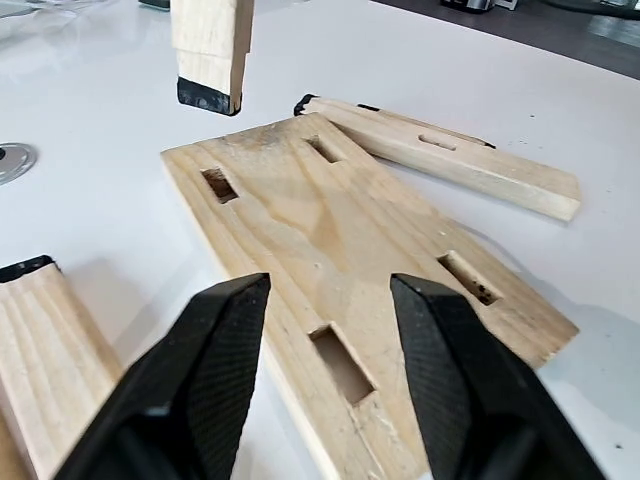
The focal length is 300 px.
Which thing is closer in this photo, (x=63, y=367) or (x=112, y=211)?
(x=63, y=367)

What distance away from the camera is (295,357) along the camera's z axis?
129 millimetres

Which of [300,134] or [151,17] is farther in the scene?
[151,17]

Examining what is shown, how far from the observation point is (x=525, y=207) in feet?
0.765

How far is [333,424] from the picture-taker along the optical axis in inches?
4.52

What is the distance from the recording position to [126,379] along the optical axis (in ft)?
0.180

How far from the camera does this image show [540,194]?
0.737 feet

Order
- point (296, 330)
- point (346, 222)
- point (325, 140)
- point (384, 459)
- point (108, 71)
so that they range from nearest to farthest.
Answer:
point (384, 459) < point (296, 330) < point (346, 222) < point (325, 140) < point (108, 71)

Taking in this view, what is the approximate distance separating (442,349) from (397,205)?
0.149 metres

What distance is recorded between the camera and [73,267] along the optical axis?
7.01 inches

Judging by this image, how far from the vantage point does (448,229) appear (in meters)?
0.189

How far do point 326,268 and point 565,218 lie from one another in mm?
195

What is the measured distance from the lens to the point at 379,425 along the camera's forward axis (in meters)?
0.117

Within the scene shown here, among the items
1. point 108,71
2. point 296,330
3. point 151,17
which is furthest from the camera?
point 151,17

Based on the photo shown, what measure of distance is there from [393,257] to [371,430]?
8.9cm

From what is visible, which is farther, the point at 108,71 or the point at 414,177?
the point at 108,71

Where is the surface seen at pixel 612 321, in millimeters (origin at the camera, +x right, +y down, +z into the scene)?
(171, 35, 180)

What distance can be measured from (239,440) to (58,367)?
4.07 inches

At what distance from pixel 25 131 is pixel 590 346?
45.2cm

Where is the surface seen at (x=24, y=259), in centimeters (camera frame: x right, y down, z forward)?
(-18.0, -0.2, 18.0)

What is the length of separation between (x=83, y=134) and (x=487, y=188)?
341 mm

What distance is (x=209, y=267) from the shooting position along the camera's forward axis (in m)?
0.185

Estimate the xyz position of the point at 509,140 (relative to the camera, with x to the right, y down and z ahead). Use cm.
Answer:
(18.0, -12.0, 30.0)
